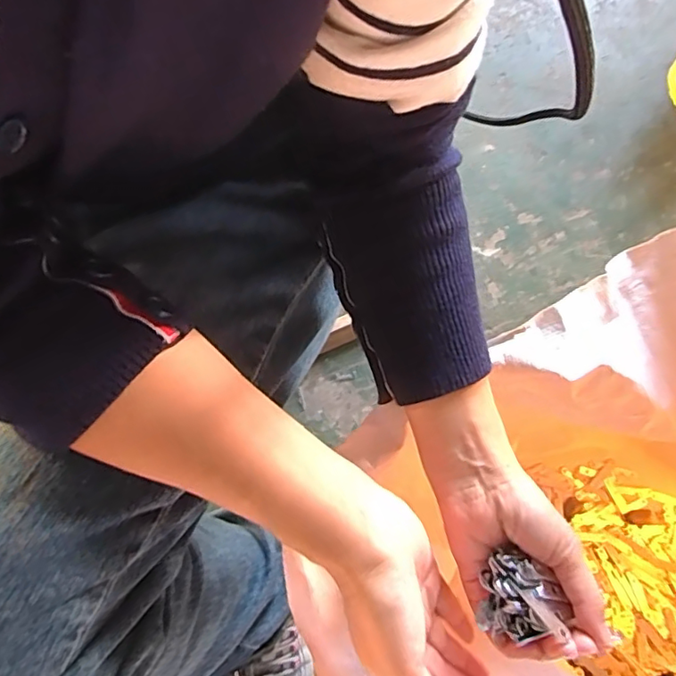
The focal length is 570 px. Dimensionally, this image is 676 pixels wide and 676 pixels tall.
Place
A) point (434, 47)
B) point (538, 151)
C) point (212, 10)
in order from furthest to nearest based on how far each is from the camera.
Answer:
1. point (538, 151)
2. point (434, 47)
3. point (212, 10)

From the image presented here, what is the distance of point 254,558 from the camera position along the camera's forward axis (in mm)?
481

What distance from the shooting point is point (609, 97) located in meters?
0.836

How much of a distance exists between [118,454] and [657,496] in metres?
0.666

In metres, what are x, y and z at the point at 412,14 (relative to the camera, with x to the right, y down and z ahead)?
(0.027, -0.116, 0.204)

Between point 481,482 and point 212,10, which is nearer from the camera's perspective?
point 212,10

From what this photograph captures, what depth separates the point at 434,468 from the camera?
322 mm

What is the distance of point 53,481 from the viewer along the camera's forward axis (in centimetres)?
25.8

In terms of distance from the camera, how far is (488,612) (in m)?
0.320

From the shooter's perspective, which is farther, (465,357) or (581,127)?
(581,127)

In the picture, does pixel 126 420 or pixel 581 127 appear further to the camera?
pixel 581 127

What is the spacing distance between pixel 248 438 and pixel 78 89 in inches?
6.04

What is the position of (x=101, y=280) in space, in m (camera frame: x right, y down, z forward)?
(-0.102, -0.025, 0.246)

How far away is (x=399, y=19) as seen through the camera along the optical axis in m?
0.206

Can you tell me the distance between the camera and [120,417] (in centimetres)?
24.3

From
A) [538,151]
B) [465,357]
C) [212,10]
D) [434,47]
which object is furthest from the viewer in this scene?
[538,151]

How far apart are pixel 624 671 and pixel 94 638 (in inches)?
23.10

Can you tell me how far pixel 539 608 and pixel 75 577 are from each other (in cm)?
23.2

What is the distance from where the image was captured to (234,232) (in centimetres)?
32.0

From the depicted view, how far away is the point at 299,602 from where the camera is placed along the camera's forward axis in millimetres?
333

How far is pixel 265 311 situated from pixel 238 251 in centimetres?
3.7

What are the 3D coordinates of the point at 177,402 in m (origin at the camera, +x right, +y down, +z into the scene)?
(-0.071, 0.028, 0.251)

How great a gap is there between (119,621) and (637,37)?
979 millimetres
